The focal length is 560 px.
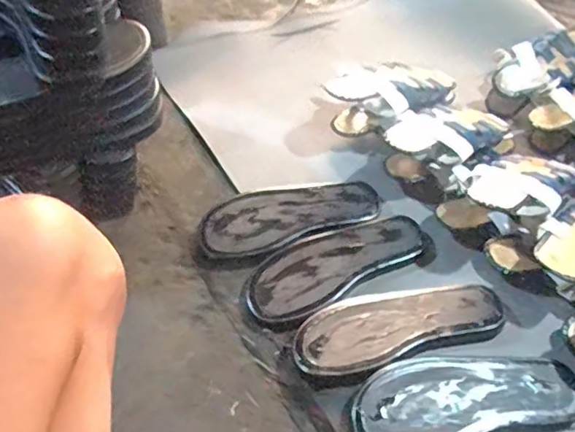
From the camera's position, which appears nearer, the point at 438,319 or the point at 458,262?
the point at 438,319

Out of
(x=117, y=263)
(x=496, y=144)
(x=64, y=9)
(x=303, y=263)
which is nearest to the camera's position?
(x=117, y=263)

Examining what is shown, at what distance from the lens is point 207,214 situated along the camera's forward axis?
2.510 ft

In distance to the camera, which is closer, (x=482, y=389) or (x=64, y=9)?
(x=64, y=9)

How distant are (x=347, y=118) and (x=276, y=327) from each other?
37.4 cm

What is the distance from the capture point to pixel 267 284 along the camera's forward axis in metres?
0.708

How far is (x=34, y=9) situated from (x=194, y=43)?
461mm

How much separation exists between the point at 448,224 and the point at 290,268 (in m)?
0.231

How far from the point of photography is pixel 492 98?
0.958 meters

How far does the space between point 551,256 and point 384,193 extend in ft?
0.834

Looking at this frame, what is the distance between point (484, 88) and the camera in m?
0.987

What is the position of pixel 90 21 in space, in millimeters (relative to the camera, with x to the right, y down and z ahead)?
(-192, -190, 542)

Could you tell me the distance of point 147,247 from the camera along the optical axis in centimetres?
71.8

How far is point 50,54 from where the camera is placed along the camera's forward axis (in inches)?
21.91

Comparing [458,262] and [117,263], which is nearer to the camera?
[117,263]

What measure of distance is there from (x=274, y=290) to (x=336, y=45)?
1.727 feet

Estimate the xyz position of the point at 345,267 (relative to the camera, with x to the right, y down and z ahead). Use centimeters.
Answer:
(7.6, 6.7, 72.5)

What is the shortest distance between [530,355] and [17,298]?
0.555 meters

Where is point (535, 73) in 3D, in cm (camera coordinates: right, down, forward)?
(40.5, -23.3, 90.7)

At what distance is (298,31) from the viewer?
41.03 inches

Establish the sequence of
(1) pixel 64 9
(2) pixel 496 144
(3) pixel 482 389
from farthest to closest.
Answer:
(2) pixel 496 144
(3) pixel 482 389
(1) pixel 64 9

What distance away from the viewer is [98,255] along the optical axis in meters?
0.377

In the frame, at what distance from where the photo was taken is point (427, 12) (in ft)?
3.387
